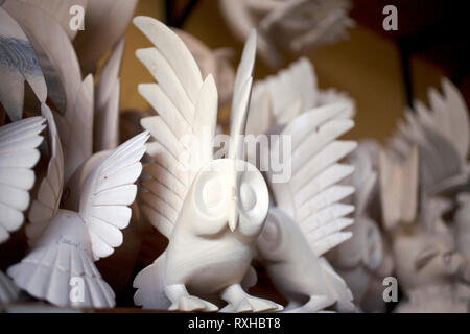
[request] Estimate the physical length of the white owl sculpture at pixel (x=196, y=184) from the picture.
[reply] roughly 19.5cm
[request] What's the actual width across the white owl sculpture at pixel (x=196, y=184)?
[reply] roughly 8.3cm
